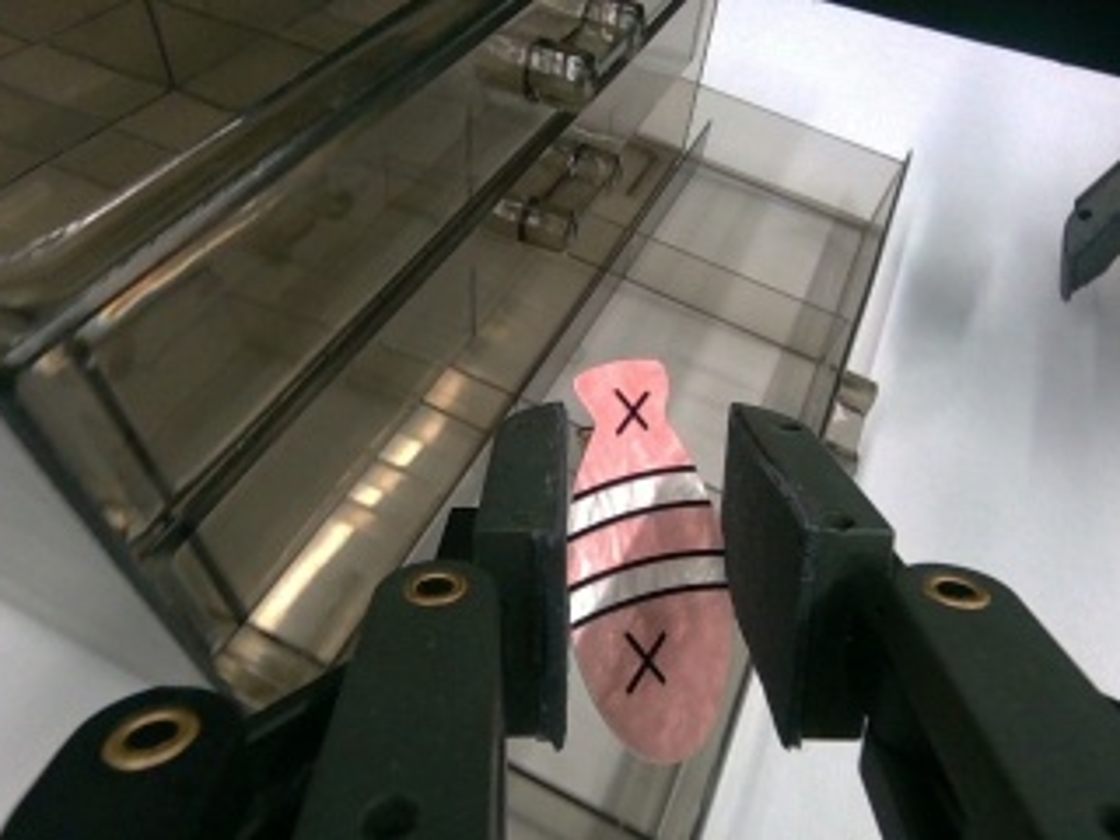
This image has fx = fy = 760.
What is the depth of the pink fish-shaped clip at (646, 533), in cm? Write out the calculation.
Physical size ~ 5.2 cm
Edge pixels: (635, 361), (661, 762)
Size in pixels = sqrt((661 - 635)**2 + (762 - 361)**2) = 402 px
Distance = focal length * physical size / size in pixels = 760 * 5.2 / 402 = 9.8 cm
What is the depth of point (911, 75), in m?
0.332
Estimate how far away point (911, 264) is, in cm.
25.2
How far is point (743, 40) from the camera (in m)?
0.335
